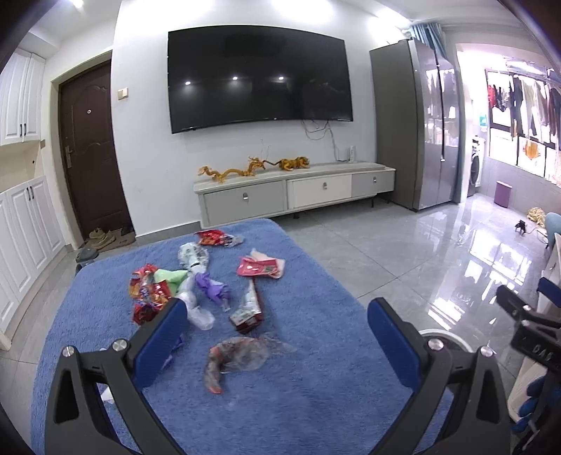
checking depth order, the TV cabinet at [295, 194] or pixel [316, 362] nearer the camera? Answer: pixel [316, 362]
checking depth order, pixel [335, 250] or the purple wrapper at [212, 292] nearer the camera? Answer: purple wrapper at [212, 292]
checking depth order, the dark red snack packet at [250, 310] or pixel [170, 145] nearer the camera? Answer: dark red snack packet at [250, 310]
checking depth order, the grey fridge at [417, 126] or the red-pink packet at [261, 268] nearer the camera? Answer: red-pink packet
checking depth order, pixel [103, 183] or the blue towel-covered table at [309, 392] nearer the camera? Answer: blue towel-covered table at [309, 392]
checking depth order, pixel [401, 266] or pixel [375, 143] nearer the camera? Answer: pixel [401, 266]
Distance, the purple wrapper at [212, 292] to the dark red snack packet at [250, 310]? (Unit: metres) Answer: 0.08
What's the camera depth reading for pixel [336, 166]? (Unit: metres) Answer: 1.75
